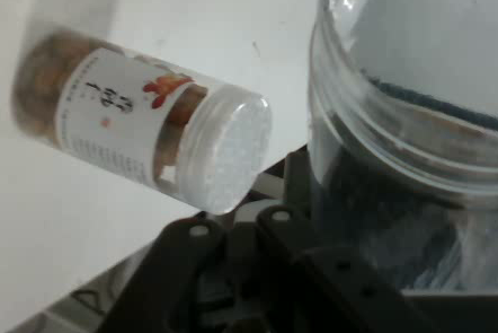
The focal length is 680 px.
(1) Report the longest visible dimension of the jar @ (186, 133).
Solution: Best guess, 0.133 m.
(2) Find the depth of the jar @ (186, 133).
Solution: It's about 0.319 m away.
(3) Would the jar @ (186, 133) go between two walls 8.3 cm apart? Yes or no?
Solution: Yes
